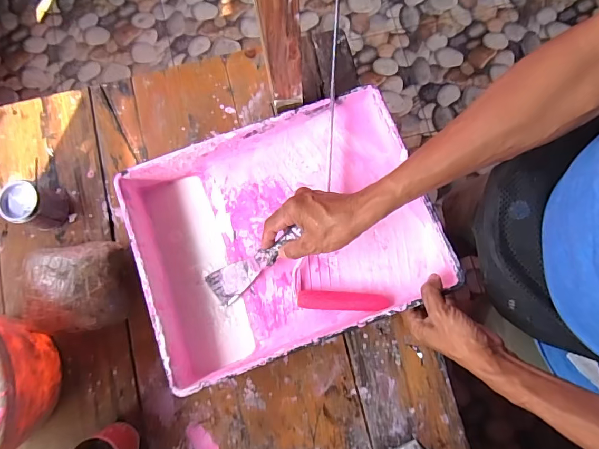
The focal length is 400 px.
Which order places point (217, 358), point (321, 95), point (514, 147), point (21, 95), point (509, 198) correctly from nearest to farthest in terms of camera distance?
point (514, 147) < point (509, 198) < point (217, 358) < point (321, 95) < point (21, 95)

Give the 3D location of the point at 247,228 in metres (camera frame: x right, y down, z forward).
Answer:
(-0.069, 0.006, 0.525)

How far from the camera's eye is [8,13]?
1514 millimetres

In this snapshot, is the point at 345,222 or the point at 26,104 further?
the point at 26,104

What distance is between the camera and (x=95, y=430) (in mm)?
513

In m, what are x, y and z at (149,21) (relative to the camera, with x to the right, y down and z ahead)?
(-0.551, -0.744, 1.463)

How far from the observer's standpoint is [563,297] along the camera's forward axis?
347 millimetres

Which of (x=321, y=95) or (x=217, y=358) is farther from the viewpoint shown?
(x=321, y=95)

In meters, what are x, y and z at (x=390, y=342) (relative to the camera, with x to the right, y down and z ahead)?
(0.120, 0.156, 0.527)

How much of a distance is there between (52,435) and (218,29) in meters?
1.353

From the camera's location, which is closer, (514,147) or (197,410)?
(514,147)

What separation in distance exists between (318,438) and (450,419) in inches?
6.69

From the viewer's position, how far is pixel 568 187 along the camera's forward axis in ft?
1.130

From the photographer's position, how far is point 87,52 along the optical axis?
1458 millimetres

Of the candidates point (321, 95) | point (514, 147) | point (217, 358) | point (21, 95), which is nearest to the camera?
point (514, 147)

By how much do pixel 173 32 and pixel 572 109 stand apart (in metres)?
1.466

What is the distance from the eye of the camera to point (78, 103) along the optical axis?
0.599 m

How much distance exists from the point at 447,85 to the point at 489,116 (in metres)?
1.182

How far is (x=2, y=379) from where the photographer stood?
1.235ft

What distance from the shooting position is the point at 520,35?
143.8cm

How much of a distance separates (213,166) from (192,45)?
1.111 metres

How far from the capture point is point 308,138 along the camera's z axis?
1.755 ft

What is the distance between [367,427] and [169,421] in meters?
0.255
